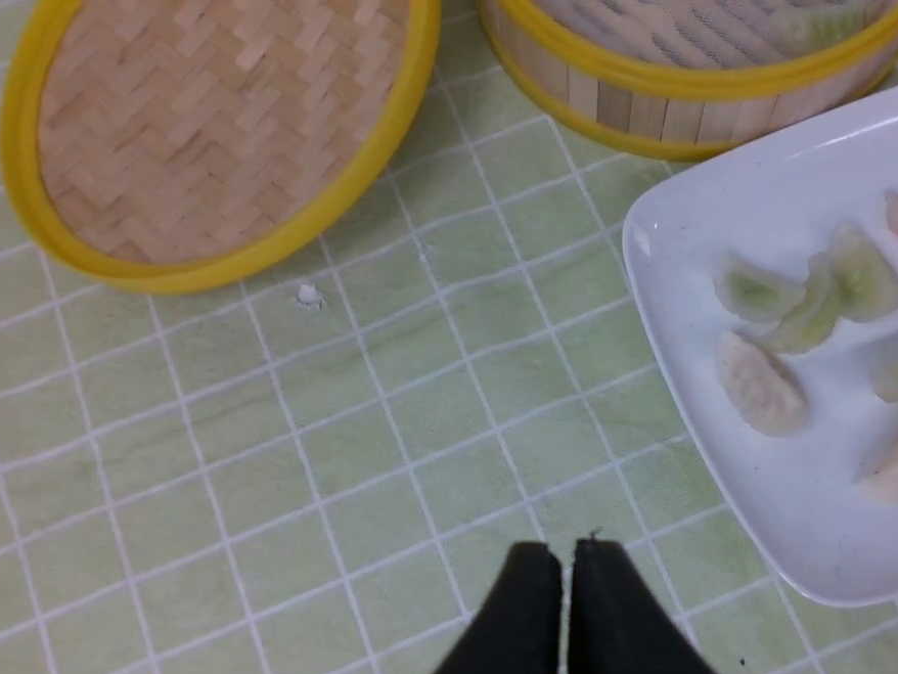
Q1. How much jaw opening does the whitish dumpling seen at (760, 387) require (mm)?
A1. About 31 mm

Q2. I'm curious how long the whitish dumpling seen at (760, 387) is. [mm]
A2. About 58 mm

